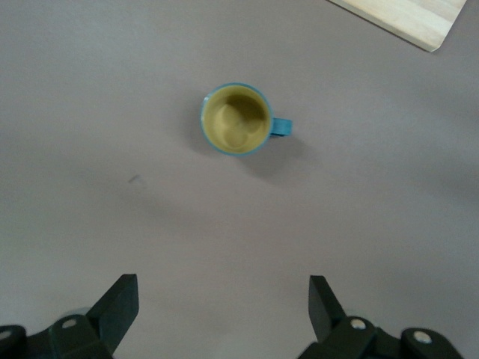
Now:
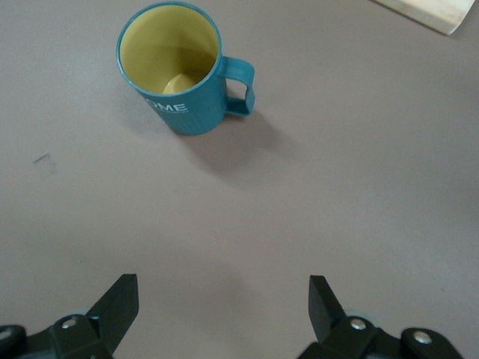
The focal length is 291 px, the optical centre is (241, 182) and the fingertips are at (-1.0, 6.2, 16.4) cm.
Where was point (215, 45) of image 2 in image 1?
[264, 103]
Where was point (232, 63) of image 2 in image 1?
[279, 123]
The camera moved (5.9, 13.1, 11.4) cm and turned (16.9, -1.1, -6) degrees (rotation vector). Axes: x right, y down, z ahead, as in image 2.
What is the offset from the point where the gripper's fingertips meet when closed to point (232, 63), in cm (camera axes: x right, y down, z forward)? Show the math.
Match in image 1: (279, 123)
Lens distortion: small
Corrected for the turn = (279, 123) rotated by (-16.9, 1.1, 6) degrees = (286, 214)
Disparity in y = 214 - 63 = 151 px
Pixels from centre = 214 - 182 = 32 px
Depth = (focal length * move down - pixels from centre * move ahead) / disparity = (291 * 13.1 - 32 * 11.4) / 151 = (3812.1 - 364.8) / 151 = 3447.3 / 151 = 22.8 cm
Right of the camera = (x - centre x) * depth / focal length = (232 - 241) * 22.8 / 291 = -0.7 cm
Down from the camera = (y - centre y) * depth / focal length = (63 - 182) * 22.8 / 291 = -9.3 cm
Offset = (right, down, depth) - fingertips = (-0.7, -9.3, 22.8) - (-1.0, 6.2, 16.4) = (0.3, -15.5, 6.4) cm
Would closing now pinch that exact spot? no
